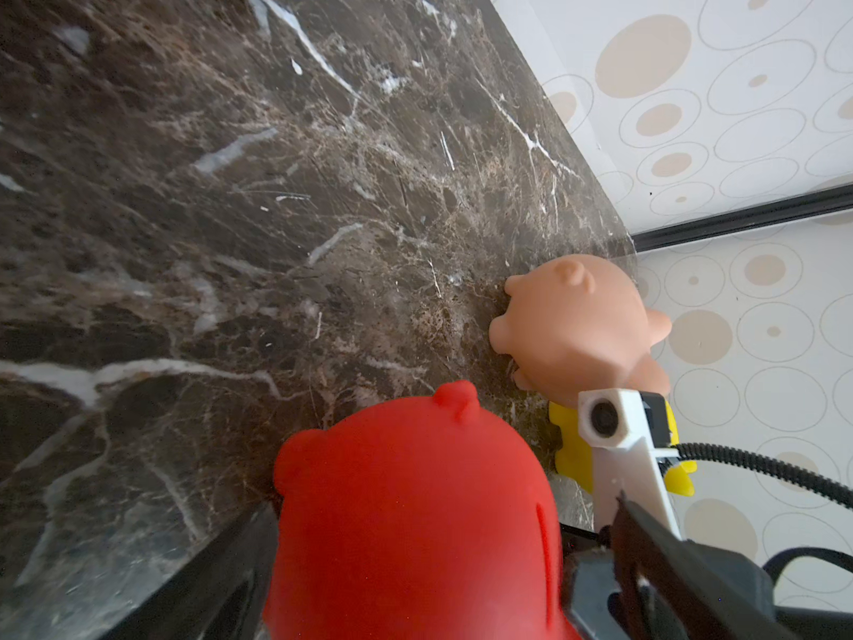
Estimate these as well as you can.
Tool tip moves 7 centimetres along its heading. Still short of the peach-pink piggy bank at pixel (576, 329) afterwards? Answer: yes
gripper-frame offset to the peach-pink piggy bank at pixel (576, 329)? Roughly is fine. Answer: right 9 centimetres, then down 3 centimetres, then forward 15 centimetres
